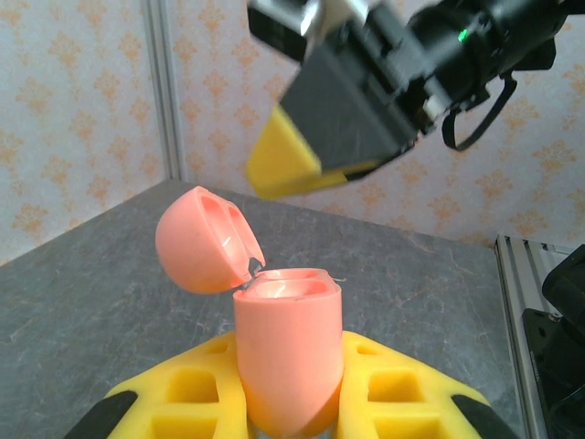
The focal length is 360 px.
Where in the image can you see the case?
[288, 353]

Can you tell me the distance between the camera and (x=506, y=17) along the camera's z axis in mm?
186

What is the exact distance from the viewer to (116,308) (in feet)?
1.535

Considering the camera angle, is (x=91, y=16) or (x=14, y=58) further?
(x=91, y=16)

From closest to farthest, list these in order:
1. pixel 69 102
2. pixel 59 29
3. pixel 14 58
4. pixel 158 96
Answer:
pixel 14 58 → pixel 59 29 → pixel 69 102 → pixel 158 96

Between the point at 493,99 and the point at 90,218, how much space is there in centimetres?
75.6

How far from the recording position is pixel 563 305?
339 mm

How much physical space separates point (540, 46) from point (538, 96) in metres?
0.431

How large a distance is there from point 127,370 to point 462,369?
0.371 meters

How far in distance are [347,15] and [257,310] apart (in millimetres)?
188

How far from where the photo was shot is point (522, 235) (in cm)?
65.2

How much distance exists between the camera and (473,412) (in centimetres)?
5.7

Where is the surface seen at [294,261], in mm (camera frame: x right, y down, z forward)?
(11, 65, 577)

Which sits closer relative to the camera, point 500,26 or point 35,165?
point 500,26

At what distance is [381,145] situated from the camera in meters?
0.154

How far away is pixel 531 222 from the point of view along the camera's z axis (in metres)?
0.636

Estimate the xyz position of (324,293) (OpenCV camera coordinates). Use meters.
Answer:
(0.007, 0.013, 0.067)

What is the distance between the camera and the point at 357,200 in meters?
0.747
